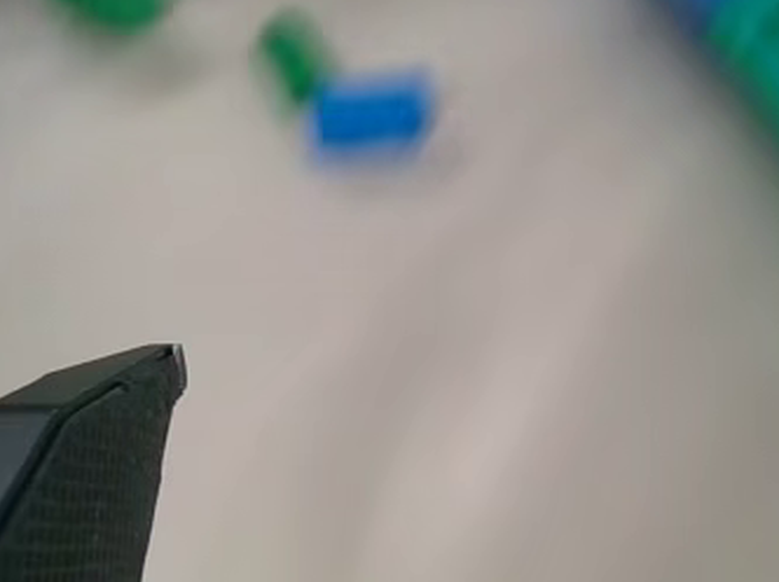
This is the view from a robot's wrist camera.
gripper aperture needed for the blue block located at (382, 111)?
Approx. 1.8 centimeters
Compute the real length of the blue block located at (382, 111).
Approx. 3.2 centimeters
